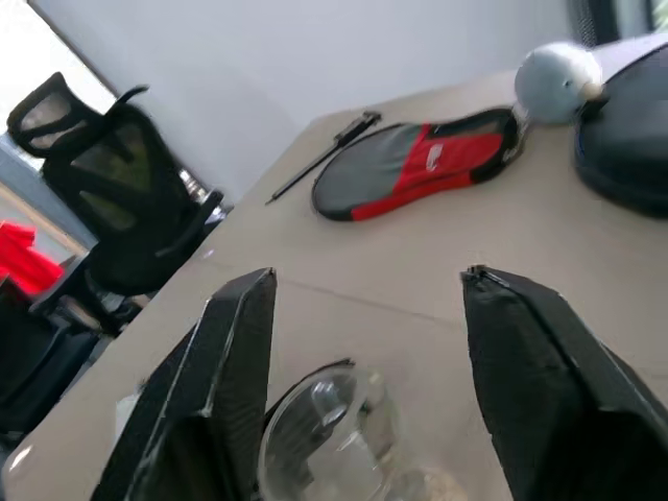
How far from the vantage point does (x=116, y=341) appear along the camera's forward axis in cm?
62.3

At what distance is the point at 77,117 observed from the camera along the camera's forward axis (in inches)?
41.38

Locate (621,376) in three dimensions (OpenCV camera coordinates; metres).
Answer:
(0.043, 0.019, 0.060)

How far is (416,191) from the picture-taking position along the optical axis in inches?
17.76

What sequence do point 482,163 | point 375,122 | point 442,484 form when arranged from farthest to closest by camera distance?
point 375,122, point 482,163, point 442,484

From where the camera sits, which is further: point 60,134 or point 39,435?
point 60,134

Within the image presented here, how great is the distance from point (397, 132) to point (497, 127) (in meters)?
0.159

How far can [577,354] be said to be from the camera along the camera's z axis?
0.206 ft

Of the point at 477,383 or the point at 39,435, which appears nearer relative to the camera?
the point at 477,383

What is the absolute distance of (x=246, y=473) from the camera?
0.068 metres

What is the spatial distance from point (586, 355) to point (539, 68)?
0.403m

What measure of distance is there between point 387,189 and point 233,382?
16.46 inches

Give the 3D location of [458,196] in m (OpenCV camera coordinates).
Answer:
(0.127, -0.052, 0.405)

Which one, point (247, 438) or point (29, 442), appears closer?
point (247, 438)

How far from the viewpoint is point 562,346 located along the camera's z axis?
0.064 metres

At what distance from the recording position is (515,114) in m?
0.431

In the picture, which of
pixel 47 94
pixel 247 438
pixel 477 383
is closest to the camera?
pixel 247 438

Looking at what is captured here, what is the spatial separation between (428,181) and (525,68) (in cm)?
14.1

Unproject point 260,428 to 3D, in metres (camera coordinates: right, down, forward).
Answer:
(-0.013, 0.035, 0.079)

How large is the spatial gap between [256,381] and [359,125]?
66.0cm

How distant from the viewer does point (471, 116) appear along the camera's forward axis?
0.479 m

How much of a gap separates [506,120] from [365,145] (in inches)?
8.39

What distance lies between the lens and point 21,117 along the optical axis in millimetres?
1045
